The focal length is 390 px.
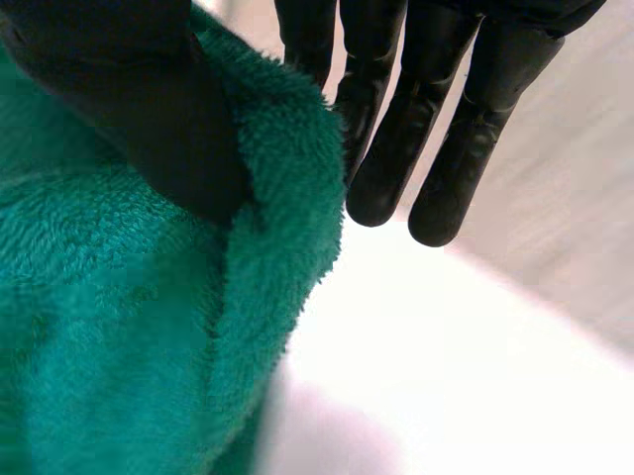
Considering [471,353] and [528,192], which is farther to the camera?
[528,192]

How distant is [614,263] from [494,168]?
0.600 ft

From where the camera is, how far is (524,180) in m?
0.513

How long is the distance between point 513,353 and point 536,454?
105 mm

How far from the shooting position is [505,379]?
35.2 cm

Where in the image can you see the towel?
[120,328]

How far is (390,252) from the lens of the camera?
1.549ft

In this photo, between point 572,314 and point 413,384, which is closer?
point 413,384

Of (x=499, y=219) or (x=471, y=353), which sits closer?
(x=471, y=353)

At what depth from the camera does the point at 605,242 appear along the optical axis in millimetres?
464

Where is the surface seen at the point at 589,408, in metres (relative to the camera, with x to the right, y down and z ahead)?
(0.250, 0.158, 0.350)

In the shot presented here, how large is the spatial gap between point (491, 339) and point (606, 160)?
0.847 ft

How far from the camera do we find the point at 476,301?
442mm

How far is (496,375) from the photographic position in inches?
13.86

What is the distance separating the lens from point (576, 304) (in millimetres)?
491

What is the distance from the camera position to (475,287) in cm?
46.5

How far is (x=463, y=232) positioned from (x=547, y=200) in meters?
0.120

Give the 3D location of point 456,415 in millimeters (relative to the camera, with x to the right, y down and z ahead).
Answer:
(113, 143, 306)
